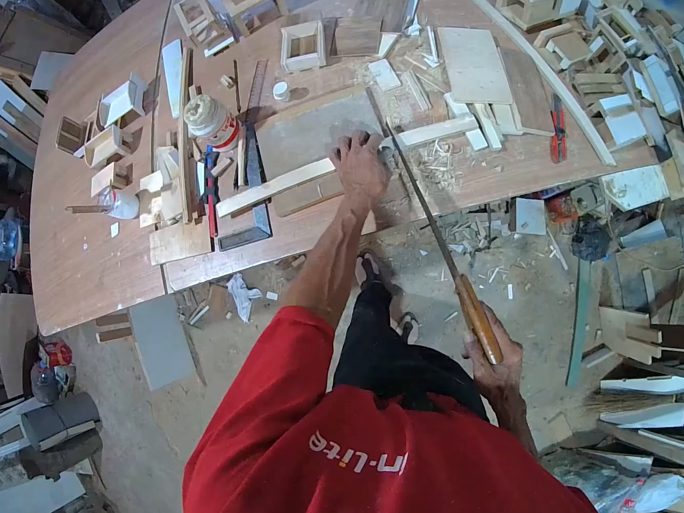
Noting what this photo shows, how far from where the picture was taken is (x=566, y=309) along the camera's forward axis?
47.56 inches

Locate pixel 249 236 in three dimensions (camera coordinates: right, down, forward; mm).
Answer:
(-180, -39, 596)

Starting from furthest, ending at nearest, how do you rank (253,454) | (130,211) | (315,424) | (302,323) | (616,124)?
(130,211) → (616,124) → (302,323) → (315,424) → (253,454)

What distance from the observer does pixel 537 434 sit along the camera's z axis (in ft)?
3.880

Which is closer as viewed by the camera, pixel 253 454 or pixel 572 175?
pixel 253 454

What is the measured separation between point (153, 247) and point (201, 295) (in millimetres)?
863

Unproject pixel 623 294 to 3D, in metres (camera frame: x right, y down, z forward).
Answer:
(1.441, 0.196, 1.142)

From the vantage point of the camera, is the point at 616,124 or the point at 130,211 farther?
the point at 130,211

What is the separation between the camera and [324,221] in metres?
0.583

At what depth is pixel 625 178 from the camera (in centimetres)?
48.2

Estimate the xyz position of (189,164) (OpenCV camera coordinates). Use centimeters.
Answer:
(-33.9, -19.9, 61.7)

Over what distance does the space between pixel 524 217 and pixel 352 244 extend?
41.28 inches

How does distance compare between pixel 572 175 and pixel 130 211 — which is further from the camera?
pixel 130 211

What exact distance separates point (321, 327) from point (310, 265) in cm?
8.1

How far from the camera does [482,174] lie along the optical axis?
54.0 centimetres

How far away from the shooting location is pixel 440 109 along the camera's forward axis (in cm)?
55.5

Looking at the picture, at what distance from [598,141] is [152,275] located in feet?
3.425

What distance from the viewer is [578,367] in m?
1.153

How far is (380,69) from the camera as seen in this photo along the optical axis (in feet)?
1.891

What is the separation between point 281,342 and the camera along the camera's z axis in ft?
1.037

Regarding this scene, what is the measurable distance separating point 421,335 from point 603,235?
3.321ft

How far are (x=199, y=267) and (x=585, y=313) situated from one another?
1572 mm

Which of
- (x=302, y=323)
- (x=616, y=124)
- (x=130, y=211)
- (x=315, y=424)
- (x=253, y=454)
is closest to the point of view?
(x=253, y=454)
